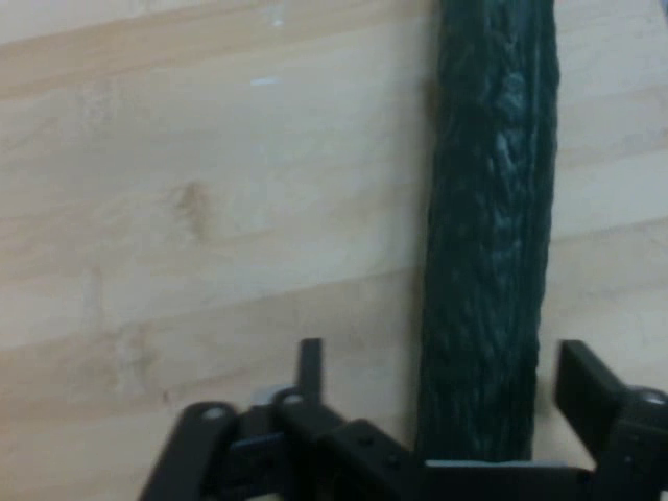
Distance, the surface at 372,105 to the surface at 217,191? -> 67 mm.
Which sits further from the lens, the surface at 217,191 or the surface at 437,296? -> The surface at 217,191.
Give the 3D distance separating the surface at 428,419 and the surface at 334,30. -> 152 mm.
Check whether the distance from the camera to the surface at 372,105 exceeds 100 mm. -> Yep.
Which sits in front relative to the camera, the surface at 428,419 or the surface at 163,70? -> The surface at 428,419.
